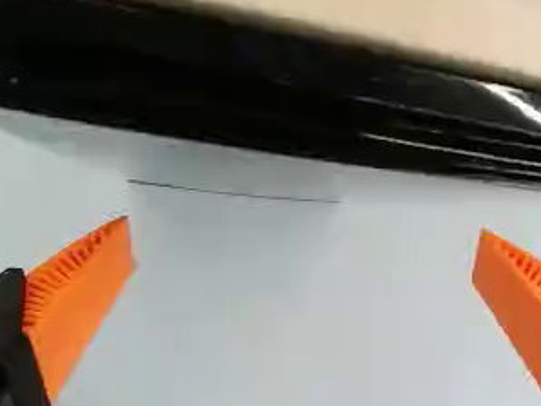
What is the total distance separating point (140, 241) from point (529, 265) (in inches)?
32.41

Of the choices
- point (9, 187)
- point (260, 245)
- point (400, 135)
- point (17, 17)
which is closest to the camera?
point (17, 17)

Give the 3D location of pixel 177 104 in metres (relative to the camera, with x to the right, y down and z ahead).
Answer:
(-0.032, -0.035, 0.152)

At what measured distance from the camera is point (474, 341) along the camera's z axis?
1.087 metres

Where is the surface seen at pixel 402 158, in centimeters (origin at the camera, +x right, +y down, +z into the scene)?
(5.5, -1.8, 17.6)

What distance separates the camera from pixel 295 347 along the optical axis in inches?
38.77

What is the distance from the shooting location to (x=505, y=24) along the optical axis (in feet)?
0.544

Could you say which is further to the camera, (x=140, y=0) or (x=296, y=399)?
(x=296, y=399)

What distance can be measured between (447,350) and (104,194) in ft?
2.810

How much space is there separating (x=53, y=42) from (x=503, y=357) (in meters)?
1.250

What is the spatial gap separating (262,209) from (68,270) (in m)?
0.809

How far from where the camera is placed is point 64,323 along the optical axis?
0.141m

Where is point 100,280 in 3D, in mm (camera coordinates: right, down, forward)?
(-59, 26, 162)

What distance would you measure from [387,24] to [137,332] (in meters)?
0.868

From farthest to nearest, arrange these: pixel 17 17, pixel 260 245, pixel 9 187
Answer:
pixel 260 245, pixel 9 187, pixel 17 17

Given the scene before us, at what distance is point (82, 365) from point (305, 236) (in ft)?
1.616

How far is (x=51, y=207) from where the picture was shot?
2.722 feet

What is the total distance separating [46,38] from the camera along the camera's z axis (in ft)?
0.455

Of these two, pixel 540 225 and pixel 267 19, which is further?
pixel 540 225

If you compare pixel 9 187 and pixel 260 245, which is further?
pixel 260 245

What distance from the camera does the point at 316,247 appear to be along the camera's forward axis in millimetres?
996

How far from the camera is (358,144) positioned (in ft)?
0.565

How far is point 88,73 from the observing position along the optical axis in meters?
0.144
